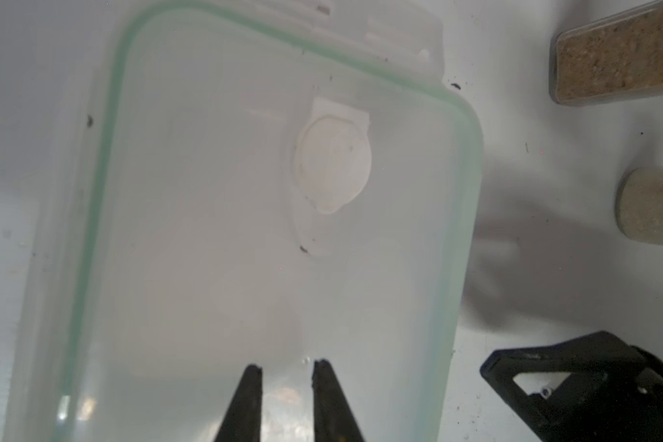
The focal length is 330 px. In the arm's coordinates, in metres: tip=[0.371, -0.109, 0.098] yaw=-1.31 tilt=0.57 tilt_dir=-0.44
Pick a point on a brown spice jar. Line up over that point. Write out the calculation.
Brown spice jar: pixel (649, 43)
Going straight down, the gripper lands at: (225, 288)
Offset right in the image ≈ 0.248 m
Offset up in the image ≈ 0.128 m
Image right, in the arm's axes = (cos(yaw), sin(yaw)) = (cos(-1.31), sin(-1.31)) = (0.258, -0.966)
Image up, in the arm's axes = (-sin(yaw), cos(yaw)) = (0.966, 0.258)
Move = offset right × image right + offset up × image up = 0.248 × (0.258, -0.966) + 0.128 × (0.966, 0.258) = (0.188, -0.207) m
New position = tip + move = (0.371, -0.109) + (0.188, -0.207) = (0.559, -0.316) m
Length of the move = √(0.188² + (-0.207)²) = 0.280 m
Lined up already (within 0.02 m)? 0.280 ≥ 0.02, so no
